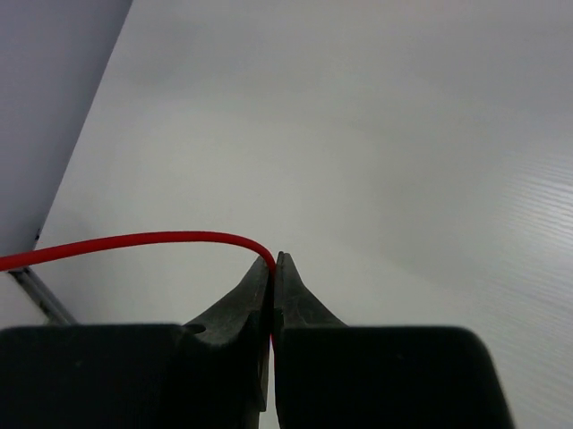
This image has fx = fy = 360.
Give the depth of the surface at [98, 181] relative to the camera. In cm, please. Number only.

49.9

Find which of the surface at [534, 342] and the surface at [13, 78] lies farther from the camera.

surface at [13, 78]

What distance is there between the surface at [534, 342] and the surface at [328, 292] (cm)? Number only.

14.0

Depth-wise, which is further back, the surface at [549, 265] or the surface at [328, 292]?

surface at [328, 292]

